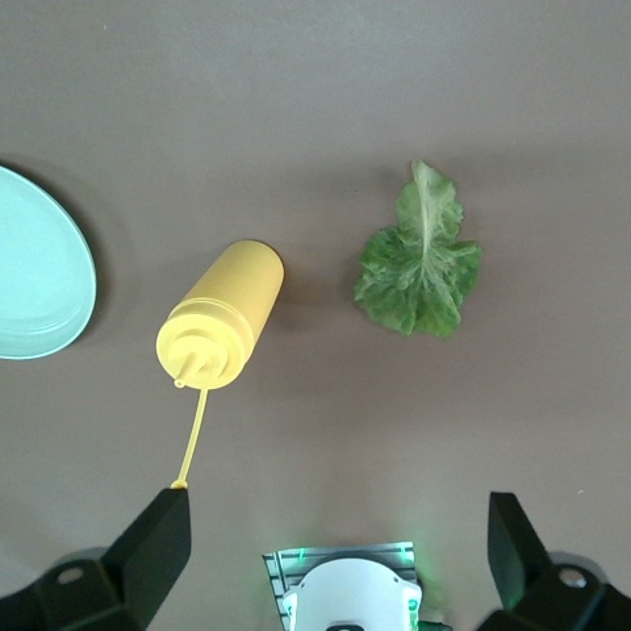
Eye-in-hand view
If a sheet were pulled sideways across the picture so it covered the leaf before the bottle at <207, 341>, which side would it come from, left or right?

right

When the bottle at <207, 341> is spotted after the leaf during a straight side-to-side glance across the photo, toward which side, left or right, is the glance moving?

left

